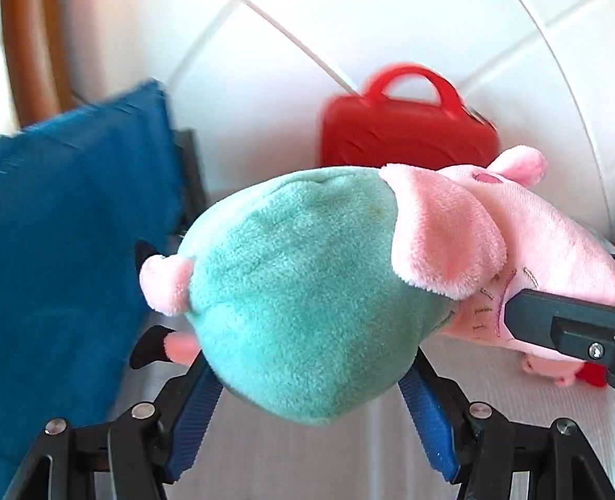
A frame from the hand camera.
proximity winner point x=267, y=118 vs point x=253, y=49: point x=253, y=49
point x=281, y=14 depth estimate (cm): 47
point x=491, y=424 camera range (cm): 7
